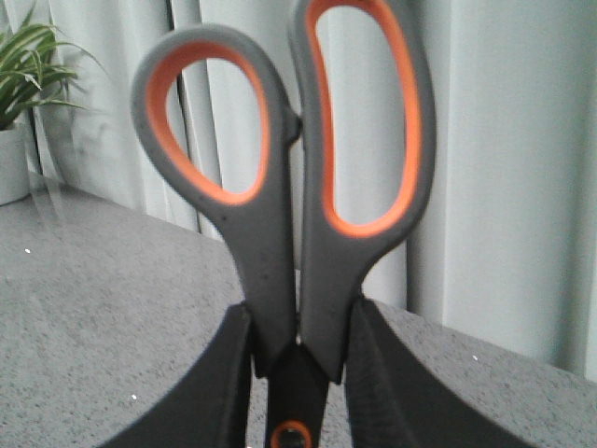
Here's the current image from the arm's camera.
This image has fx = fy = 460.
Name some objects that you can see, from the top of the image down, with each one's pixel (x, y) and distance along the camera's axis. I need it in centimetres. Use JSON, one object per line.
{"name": "green potted plant", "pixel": [30, 77], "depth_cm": 73.7}
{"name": "white plant pot", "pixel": [14, 175], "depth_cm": 83.9}
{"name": "white curtain", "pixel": [503, 252], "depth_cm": 36.8}

